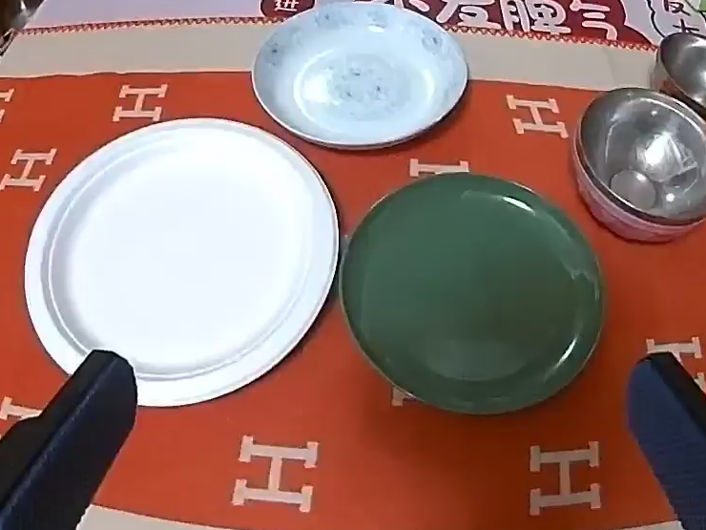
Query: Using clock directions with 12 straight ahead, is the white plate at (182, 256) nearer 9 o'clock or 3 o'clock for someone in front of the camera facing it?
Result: 3 o'clock
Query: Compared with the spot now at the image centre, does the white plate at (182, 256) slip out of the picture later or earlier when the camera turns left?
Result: later
